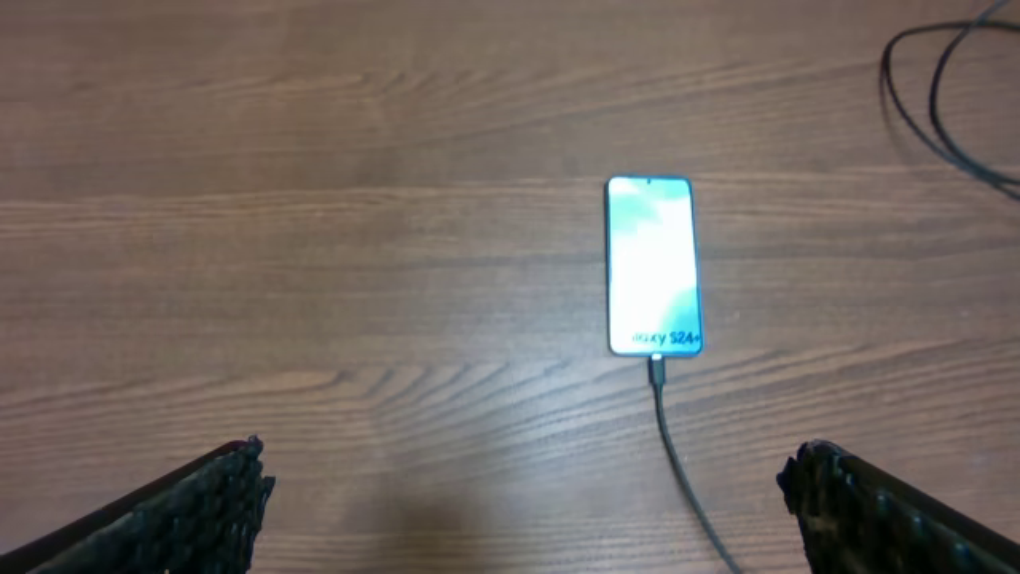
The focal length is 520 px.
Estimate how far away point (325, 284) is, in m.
0.43
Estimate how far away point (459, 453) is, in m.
0.40
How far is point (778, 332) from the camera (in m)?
0.43
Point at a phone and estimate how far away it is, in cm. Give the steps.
Position in the image: (649, 200)
Opposite edges: (651, 175), (655, 352)
Size in the image = √((655 - 651)² + (352 - 175)²) = 177 px
Real size ≈ 15.6 cm
Distance = focal length · real size / size in the image = 520 · 15.6 / 177 = 45.8 cm
